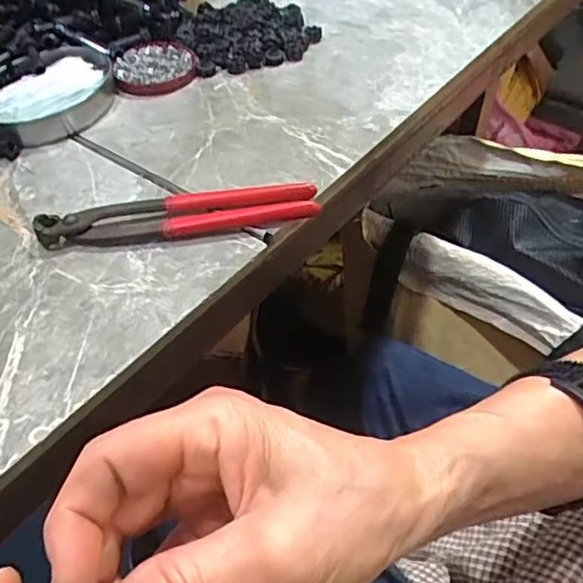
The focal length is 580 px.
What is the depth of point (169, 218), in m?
0.419
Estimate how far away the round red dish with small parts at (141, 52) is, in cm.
57.7
